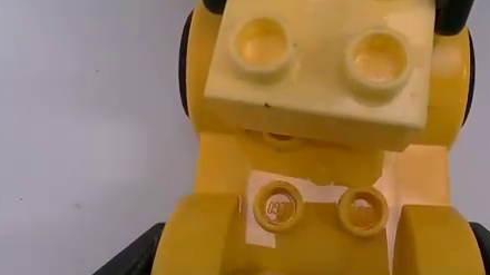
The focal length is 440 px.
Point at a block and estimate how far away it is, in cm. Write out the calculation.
Pixel: (322, 57)
Edge pixels: (225, 9), (432, 32)
Size in pixels = sqrt((432 - 225)**2 + (32 - 9)**2) = 208 px
Actual size ~ 3.2 cm
Depth = focal length * actual size / size in pixels = 440 * 3.2 / 208 = 6.8 cm
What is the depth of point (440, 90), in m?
0.085
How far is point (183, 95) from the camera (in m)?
0.095
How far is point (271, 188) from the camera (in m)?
0.083
